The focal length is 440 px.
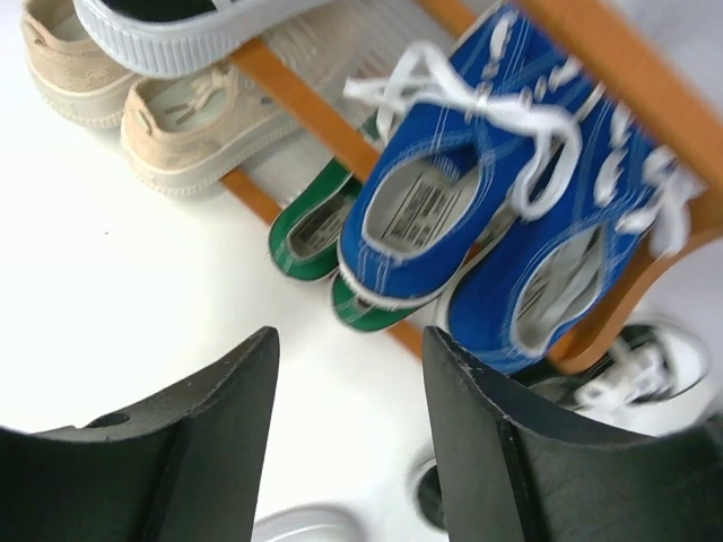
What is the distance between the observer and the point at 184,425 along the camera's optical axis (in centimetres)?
6.9

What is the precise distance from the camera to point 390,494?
411 millimetres

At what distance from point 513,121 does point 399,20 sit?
16.0 centimetres

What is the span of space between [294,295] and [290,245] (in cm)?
10.1

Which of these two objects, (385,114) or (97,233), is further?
(97,233)

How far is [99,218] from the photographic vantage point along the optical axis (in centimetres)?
38.9

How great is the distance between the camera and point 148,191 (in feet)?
1.310

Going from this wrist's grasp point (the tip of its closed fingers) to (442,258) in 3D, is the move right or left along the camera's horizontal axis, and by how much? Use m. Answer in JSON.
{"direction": "right", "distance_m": 0.042}

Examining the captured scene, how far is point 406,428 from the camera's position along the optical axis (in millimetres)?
421

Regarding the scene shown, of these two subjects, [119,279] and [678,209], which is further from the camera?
[119,279]

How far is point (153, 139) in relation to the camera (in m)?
0.308

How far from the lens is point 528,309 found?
26.8 cm

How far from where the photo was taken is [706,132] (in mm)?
160

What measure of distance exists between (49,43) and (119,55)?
10.8 cm

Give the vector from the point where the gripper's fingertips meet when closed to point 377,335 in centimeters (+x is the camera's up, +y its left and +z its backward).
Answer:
(-3.8, -1.9, -27.6)

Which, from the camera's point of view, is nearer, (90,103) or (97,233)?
(90,103)

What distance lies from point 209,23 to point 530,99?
17.0 centimetres

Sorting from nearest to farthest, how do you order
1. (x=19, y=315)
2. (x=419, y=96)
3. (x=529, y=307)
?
1. (x=419, y=96)
2. (x=529, y=307)
3. (x=19, y=315)

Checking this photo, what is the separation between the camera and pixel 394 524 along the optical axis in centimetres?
40.9

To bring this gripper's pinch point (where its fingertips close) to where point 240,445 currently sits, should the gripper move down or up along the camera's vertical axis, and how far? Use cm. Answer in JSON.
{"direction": "down", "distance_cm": 1.7}

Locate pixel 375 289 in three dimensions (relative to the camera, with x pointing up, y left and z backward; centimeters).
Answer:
(-0.7, -0.7, -22.6)

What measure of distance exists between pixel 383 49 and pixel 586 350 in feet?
0.881

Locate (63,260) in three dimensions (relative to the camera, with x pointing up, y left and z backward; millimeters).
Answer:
(13, 258, -379)

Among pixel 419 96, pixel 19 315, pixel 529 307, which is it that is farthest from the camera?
pixel 19 315

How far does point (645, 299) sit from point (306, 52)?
16.55 inches

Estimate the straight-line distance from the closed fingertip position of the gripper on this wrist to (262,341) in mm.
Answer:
37

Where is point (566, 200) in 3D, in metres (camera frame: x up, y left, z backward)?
(0.040, -0.109, -0.234)
